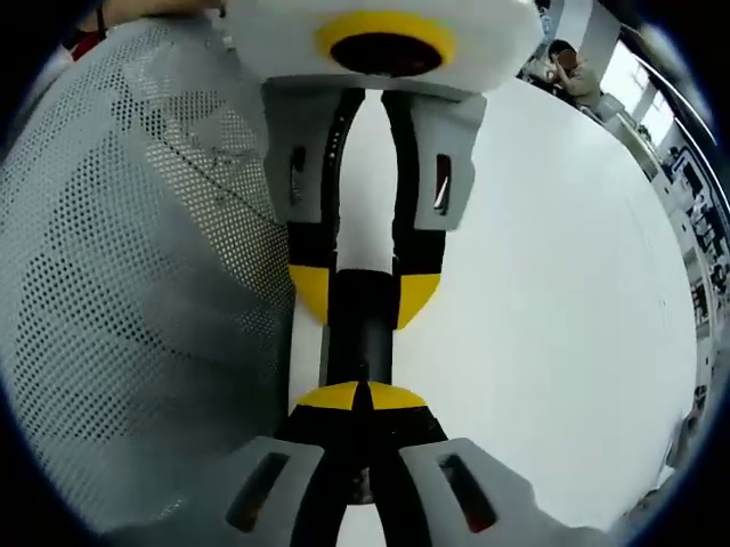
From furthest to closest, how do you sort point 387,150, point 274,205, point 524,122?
point 524,122 > point 387,150 > point 274,205

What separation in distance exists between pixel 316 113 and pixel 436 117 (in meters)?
0.047

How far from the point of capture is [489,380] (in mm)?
139

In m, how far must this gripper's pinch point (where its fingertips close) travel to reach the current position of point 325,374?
0.039

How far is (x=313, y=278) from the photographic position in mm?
124

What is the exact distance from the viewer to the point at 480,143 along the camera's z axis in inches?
9.45

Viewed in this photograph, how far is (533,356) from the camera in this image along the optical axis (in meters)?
0.144

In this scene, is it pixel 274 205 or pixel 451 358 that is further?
pixel 451 358

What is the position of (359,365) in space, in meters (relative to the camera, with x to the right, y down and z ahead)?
(-0.002, 0.053, 0.132)

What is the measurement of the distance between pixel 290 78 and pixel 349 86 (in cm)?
2.2

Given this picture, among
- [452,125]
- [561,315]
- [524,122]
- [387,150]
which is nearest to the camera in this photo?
[452,125]

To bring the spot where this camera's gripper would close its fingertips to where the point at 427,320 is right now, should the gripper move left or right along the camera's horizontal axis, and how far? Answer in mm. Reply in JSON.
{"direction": "right", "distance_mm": 32}

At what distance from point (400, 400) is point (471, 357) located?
0.085 meters

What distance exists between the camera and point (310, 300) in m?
0.134

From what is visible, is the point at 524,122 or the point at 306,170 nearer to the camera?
the point at 306,170

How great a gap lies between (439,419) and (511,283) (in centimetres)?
11.9

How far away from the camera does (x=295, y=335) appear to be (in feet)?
0.495

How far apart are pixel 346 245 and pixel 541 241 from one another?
187mm

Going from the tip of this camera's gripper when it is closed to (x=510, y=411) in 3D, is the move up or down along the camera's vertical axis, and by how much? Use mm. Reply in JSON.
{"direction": "down", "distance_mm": 45}

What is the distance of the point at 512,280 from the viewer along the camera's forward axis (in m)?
0.169

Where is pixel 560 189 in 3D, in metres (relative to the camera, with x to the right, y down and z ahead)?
(0.258, -0.110, 0.219)

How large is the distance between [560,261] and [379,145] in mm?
222

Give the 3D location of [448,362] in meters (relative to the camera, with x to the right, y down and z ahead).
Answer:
(0.057, 0.059, 0.145)

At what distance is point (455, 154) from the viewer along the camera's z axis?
0.086 metres

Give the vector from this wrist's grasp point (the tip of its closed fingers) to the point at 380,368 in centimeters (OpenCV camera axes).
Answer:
(-0.1, 0.1, 0.6)

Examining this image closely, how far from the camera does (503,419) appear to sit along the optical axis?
127mm

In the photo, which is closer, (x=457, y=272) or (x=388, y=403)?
(x=388, y=403)
